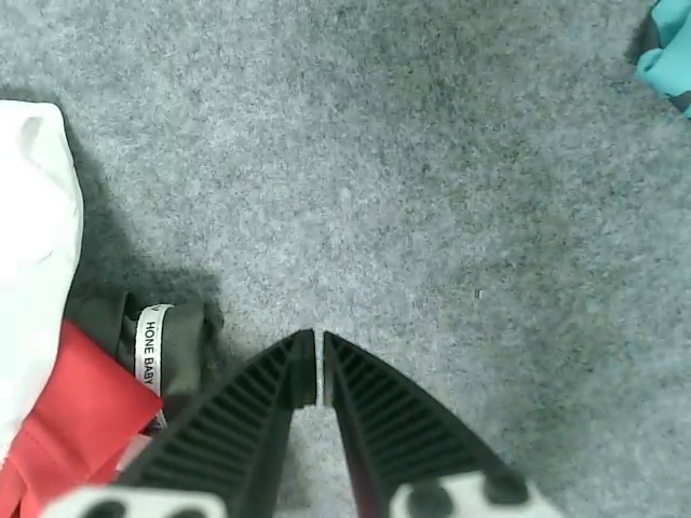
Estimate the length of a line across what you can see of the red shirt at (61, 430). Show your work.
True size ≈ 3.3 cm
Edge pixels: (28, 416), (121, 456)
Size in the image = √((121 - 28)² + (456 - 416)²) = 101 px
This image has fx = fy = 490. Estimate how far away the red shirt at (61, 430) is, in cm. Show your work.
Depth = focal length · true size / size in the image = 490 · 3.3 / 101 = 16.0 cm
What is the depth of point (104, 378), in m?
0.172
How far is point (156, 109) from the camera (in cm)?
18.7
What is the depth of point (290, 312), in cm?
22.2
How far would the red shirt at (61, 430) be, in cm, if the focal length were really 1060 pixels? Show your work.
Depth = focal length · true size / size in the image = 1060 · 3.3 / 101 = 34.6 cm
